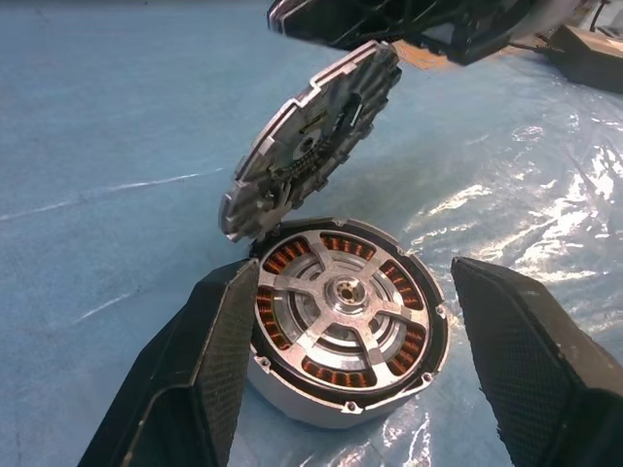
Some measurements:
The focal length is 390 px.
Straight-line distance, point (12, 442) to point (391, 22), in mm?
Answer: about 189 mm
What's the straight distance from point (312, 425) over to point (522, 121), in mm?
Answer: about 435 mm
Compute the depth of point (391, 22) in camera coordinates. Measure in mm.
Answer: about 121 mm
